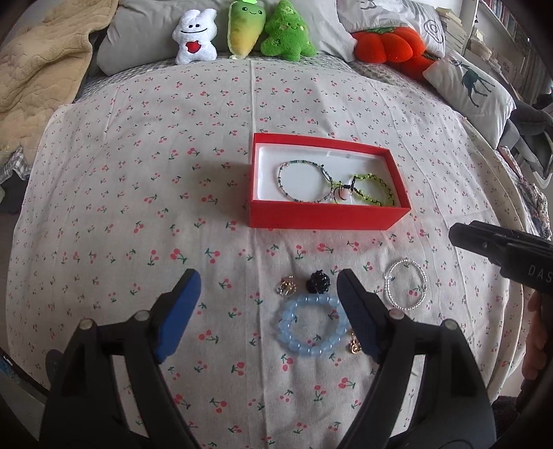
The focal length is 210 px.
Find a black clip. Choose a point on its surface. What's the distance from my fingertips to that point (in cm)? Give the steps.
Where the fingertips would meet: at (266, 273), depth ≈ 13.1 cm
Black clip: at (318, 283), depth ≈ 19.5 cm
Forward = object depth − fingertip depth = 19.5 − 13.1 = 6.4 cm
Right of the fingertips ≈ 5.0 cm
Down from the fingertips ≈ 2.8 cm
Distance = √(forward² + right² + down²) = √(6.4² + 5.0² + 2.8²) = 8.6 cm
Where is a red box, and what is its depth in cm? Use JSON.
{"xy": [321, 215], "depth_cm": 20.9}
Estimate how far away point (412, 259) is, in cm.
21.8
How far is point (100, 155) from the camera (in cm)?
27.8
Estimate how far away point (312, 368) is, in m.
0.16
